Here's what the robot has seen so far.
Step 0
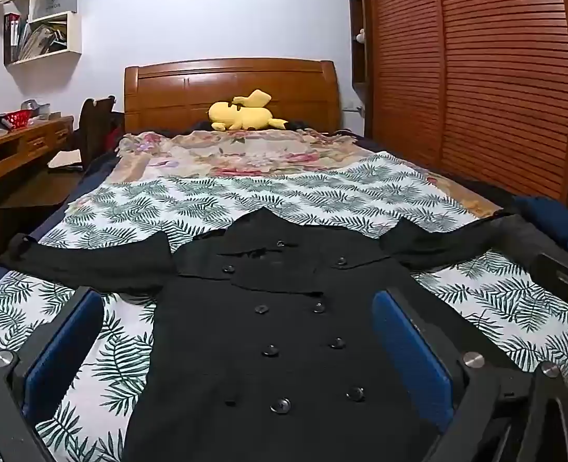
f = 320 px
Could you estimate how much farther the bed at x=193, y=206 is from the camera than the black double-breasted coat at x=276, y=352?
about 0.46 m
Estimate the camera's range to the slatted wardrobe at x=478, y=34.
about 0.85 m
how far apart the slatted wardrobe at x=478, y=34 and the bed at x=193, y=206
about 1.16 m
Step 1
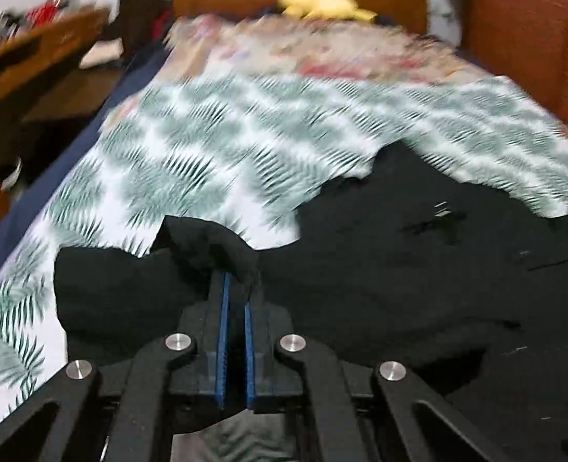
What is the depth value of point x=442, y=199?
about 0.42 m
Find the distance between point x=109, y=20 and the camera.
about 1.30 m
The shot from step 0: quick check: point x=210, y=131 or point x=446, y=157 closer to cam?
point x=446, y=157
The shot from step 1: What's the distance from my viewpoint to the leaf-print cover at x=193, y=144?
about 0.52 m
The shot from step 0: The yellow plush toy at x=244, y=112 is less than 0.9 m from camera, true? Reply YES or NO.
NO
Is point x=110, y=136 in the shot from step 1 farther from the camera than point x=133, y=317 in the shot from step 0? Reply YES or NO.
YES
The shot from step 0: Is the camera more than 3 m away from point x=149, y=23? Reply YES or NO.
NO
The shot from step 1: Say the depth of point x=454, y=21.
about 1.47 m
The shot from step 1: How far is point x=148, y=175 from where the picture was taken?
about 0.46 m
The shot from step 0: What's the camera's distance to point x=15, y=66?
about 1.36 m
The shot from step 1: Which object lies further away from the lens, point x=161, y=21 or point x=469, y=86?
point x=161, y=21
